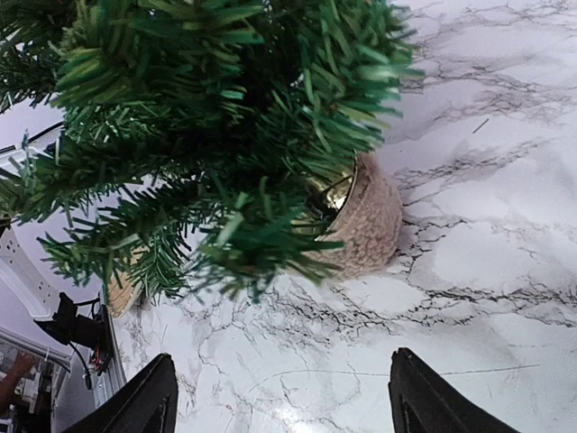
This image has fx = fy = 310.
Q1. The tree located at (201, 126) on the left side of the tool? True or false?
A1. true

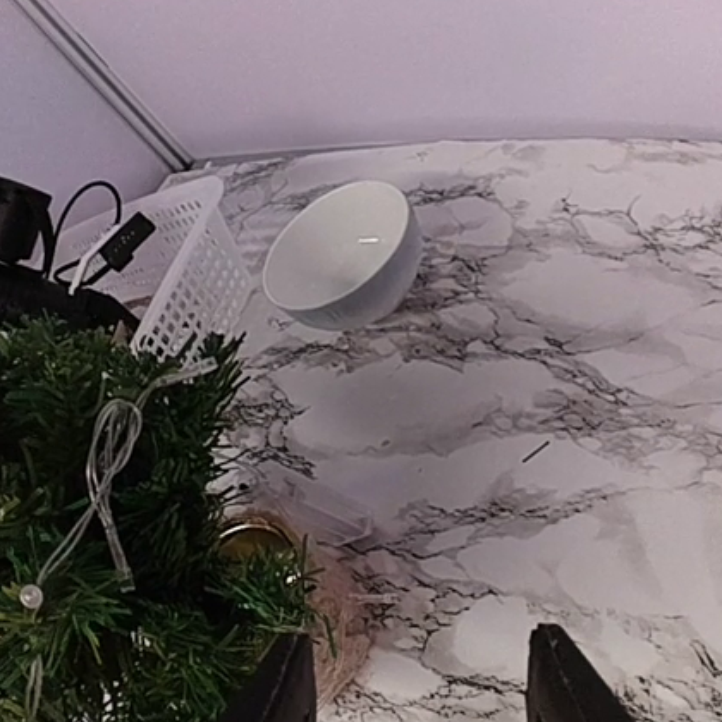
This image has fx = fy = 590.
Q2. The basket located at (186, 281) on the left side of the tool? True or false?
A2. true

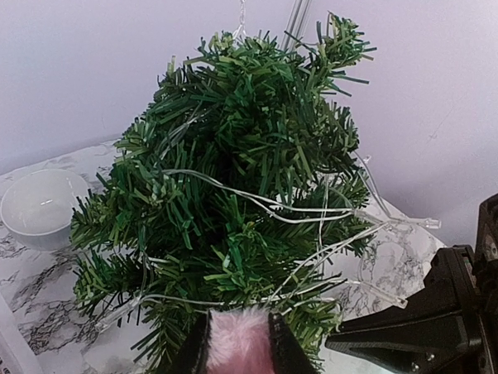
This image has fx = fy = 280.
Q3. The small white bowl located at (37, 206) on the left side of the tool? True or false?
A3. true

